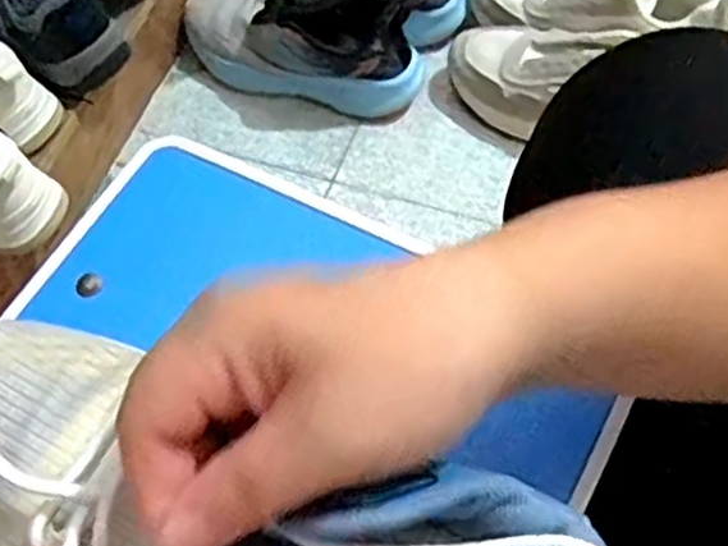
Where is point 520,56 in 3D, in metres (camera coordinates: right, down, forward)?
(0.166, -0.230, 0.910)

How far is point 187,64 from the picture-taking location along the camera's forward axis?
100.8 centimetres

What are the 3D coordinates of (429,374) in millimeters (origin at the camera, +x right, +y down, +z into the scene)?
(16, 24, 202)

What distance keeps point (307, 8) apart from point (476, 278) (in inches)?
30.87

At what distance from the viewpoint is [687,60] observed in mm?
372

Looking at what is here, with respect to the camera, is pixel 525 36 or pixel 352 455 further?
pixel 525 36

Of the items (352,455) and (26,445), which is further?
(26,445)

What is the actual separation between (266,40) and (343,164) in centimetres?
15.9

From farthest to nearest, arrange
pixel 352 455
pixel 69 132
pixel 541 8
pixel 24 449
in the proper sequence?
pixel 541 8, pixel 69 132, pixel 24 449, pixel 352 455

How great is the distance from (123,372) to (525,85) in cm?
70.2

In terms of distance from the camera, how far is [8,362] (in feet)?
0.885

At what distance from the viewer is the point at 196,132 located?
979 mm

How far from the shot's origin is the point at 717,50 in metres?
0.366

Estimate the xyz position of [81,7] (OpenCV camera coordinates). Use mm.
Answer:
(-276, -259, 827)

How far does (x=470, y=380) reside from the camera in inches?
8.01

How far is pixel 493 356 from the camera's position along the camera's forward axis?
0.204m

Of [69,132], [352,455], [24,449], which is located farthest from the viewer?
[69,132]

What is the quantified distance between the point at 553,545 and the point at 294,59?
2.624 feet

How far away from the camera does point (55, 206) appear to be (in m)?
0.759

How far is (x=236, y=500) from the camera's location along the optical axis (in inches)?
8.06

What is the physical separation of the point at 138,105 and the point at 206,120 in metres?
0.079

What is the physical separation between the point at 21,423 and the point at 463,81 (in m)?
0.750
